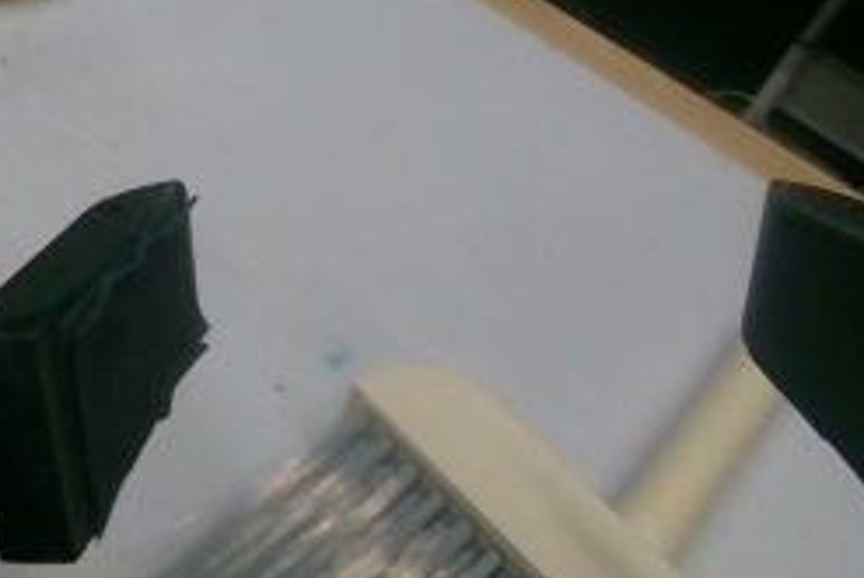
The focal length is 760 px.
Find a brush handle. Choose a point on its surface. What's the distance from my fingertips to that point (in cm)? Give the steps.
Where the fingertips would meet: at (471, 247), depth ≈ 11.2 cm
Brush handle: at (683, 478), depth ≈ 22.3 cm
Forward = object depth − fingertip depth = 22.3 − 11.2 = 11.1 cm
Right of the fingertips ≈ 7.1 cm
Down from the fingertips ≈ 7.4 cm
Total distance = √(forward² + right² + down²) = √(11.1² + 7.1² + 7.4²) = 15.1 cm
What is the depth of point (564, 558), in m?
0.18
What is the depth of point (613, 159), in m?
0.38
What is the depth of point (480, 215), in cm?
31.3
